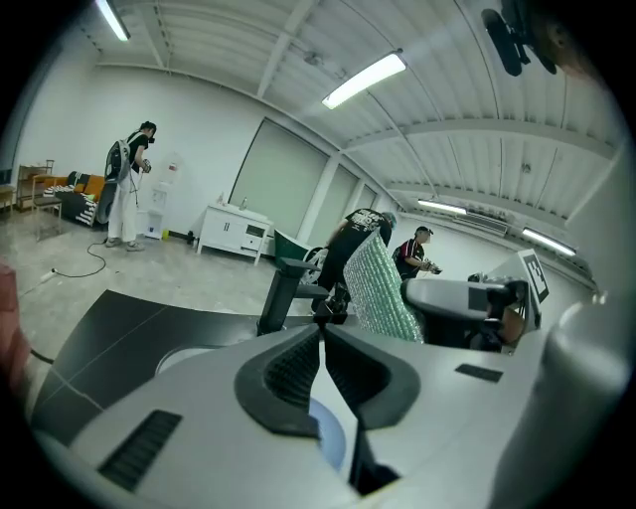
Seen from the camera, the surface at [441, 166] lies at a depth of 1.92 metres.
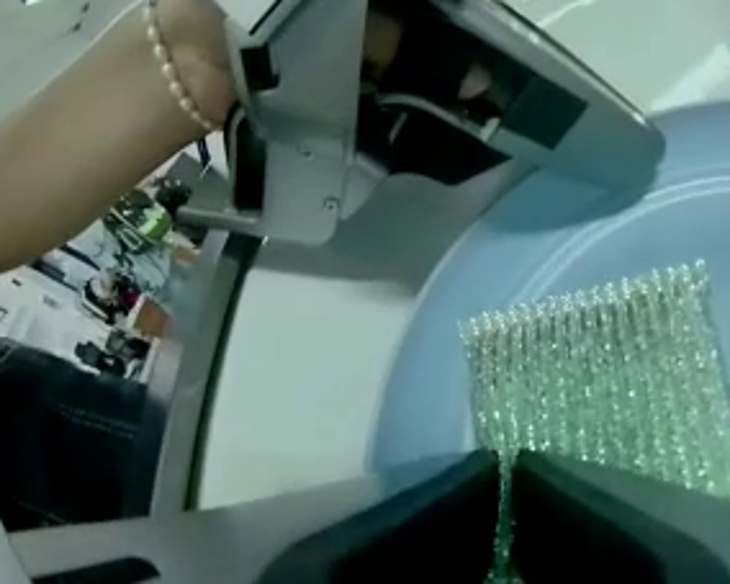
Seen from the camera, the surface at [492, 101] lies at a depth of 0.09 metres.
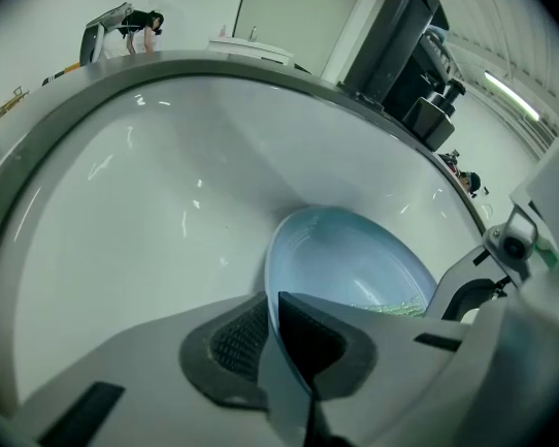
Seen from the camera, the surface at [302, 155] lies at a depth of 0.15 metres.
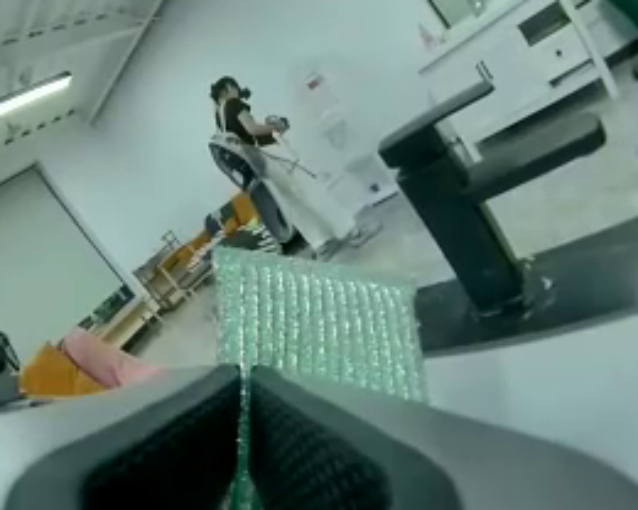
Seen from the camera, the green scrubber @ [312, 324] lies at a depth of 0.14 metres.
